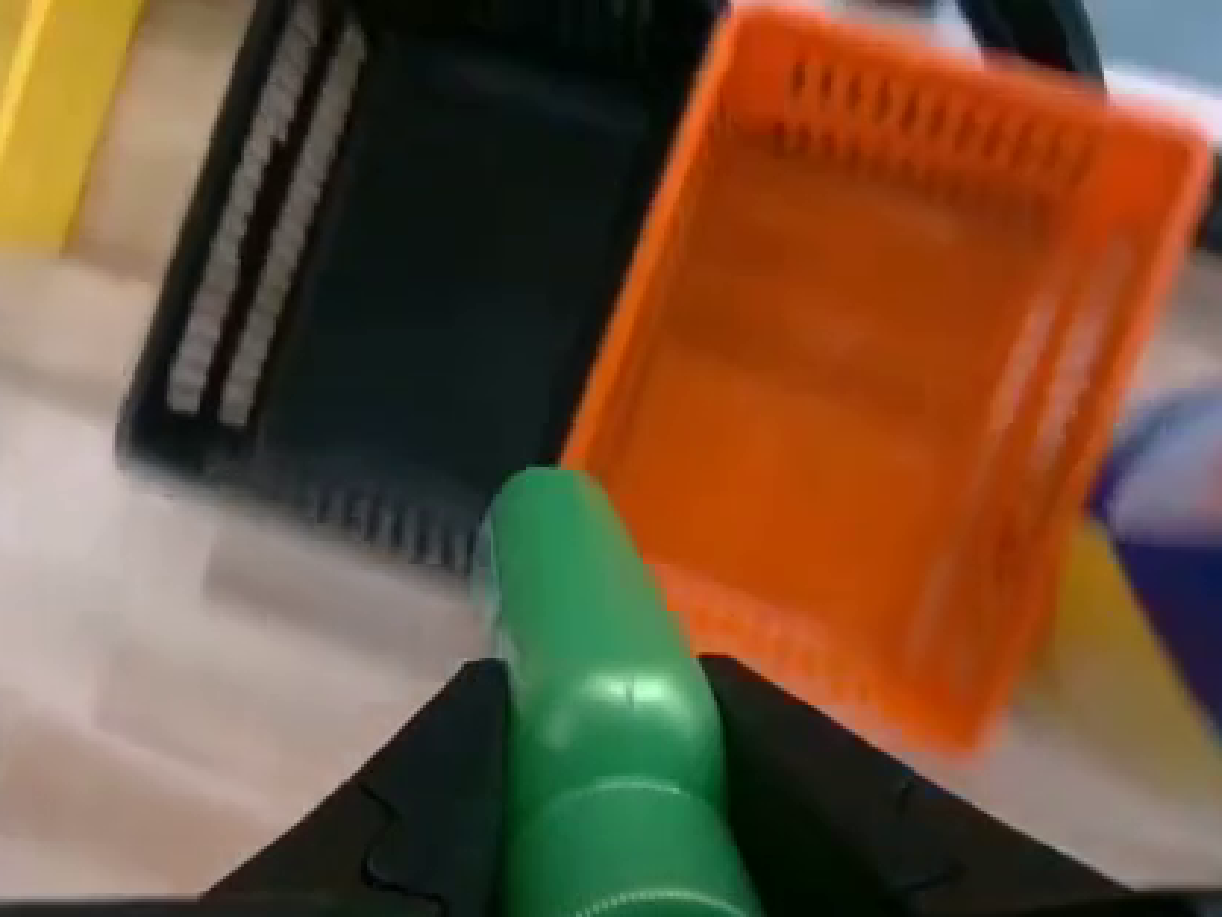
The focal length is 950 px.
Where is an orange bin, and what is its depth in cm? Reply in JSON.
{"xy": [923, 218], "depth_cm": 25.9}
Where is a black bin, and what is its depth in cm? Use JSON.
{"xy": [433, 166], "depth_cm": 27.9}
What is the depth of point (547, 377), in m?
0.276
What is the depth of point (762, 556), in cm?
26.9
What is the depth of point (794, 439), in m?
0.268
